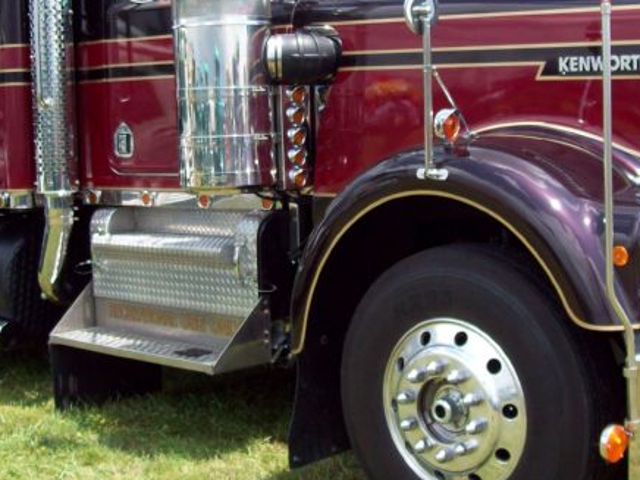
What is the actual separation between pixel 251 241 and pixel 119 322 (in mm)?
1148

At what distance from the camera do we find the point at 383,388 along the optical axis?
4.26 meters

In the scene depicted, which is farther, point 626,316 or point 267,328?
point 267,328

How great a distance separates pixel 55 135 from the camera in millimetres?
5947

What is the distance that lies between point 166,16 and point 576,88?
2120 mm

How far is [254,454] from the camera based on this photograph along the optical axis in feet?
17.2

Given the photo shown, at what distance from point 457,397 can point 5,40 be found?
3.46m

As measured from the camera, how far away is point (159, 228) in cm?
573

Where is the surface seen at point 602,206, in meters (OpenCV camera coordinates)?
(0.92, -0.11, 3.82)

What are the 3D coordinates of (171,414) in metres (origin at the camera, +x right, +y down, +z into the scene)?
(-0.74, 0.87, 5.96)

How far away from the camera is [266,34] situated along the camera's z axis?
4830mm

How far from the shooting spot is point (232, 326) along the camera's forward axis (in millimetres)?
5298

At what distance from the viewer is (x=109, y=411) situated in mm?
6047

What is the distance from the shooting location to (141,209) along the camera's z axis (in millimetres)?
5860

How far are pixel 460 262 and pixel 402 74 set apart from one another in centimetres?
98

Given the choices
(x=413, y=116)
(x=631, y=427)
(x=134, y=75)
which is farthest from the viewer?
(x=134, y=75)

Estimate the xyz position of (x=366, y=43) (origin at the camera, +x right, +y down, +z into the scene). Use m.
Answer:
(0.19, -0.81, 4.79)

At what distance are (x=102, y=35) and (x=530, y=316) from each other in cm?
299

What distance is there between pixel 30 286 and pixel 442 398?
317 cm

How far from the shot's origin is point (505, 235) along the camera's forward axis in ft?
14.0

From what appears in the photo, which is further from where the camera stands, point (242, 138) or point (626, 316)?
point (242, 138)

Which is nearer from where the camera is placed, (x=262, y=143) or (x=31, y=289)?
(x=262, y=143)

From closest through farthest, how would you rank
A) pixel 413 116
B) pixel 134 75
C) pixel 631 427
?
pixel 631 427 < pixel 413 116 < pixel 134 75
